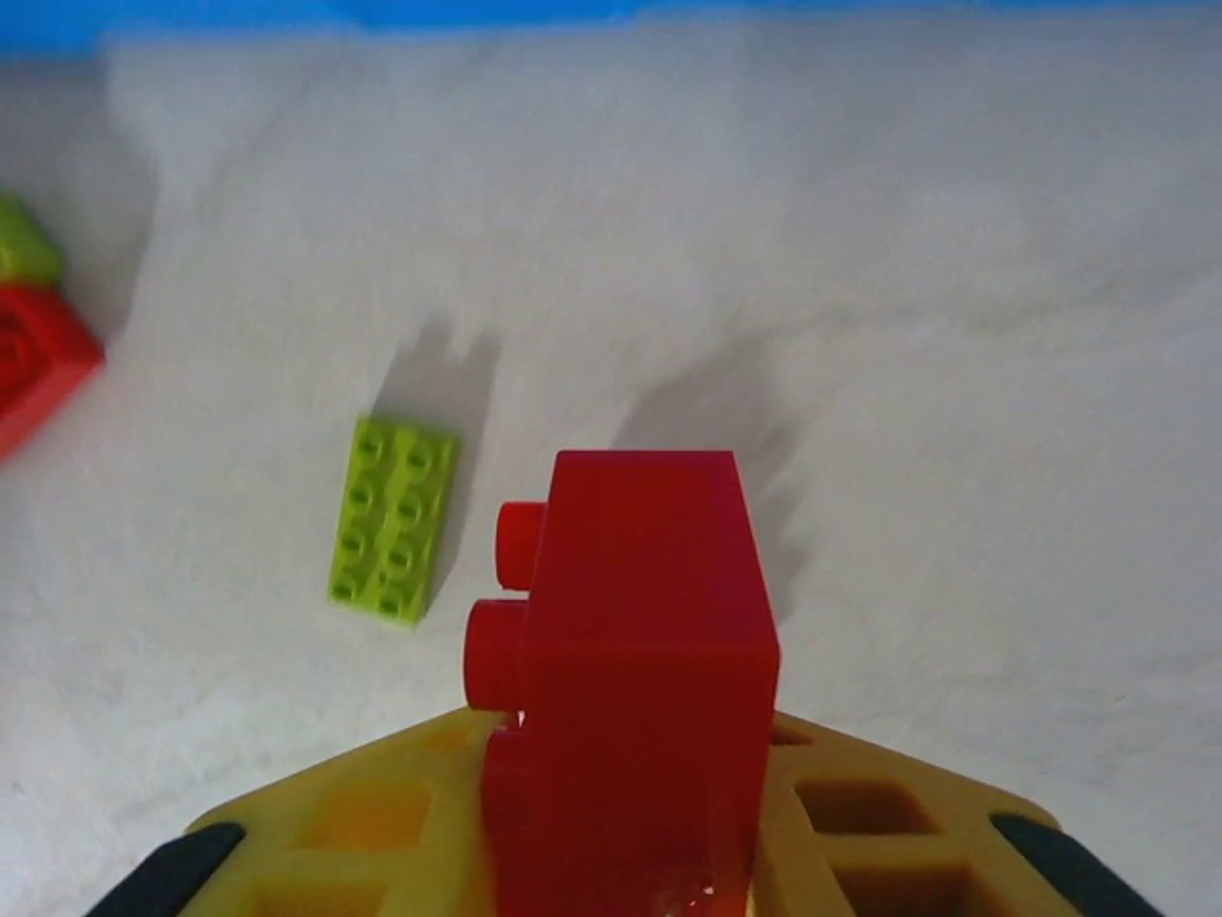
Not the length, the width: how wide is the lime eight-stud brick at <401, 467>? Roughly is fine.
3 centimeters.
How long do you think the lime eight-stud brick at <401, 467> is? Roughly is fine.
6 centimeters.
